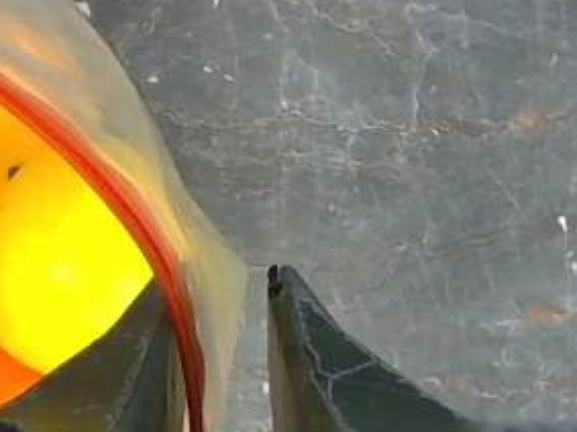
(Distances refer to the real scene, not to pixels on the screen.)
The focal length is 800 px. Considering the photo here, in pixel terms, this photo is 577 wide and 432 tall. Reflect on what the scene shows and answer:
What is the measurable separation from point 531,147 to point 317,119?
0.117 metres

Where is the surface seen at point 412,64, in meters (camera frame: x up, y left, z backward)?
(0.077, -0.062, -0.403)

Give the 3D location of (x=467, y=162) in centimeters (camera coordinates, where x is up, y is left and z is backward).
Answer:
(2.8, -9.1, -41.2)

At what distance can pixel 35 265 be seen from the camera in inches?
8.89

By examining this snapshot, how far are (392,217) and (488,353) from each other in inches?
3.42

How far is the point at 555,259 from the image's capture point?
42.6 cm

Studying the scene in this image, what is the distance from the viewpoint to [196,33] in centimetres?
37.3

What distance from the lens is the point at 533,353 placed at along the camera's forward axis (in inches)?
16.63

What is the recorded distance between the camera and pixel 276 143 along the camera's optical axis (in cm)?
38.4

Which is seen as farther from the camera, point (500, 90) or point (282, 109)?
point (500, 90)

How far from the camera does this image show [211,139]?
0.375 m

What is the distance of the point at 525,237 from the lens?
421mm

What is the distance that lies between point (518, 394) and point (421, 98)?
16.0 cm

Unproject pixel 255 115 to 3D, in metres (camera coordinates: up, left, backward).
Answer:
(0.049, 0.016, -0.381)

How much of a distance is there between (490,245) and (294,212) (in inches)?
4.15

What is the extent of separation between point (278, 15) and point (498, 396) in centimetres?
22.2

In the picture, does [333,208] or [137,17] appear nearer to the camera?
[137,17]

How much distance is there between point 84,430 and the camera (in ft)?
0.248

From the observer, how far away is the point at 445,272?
0.409 m

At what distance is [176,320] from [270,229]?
10.45 inches
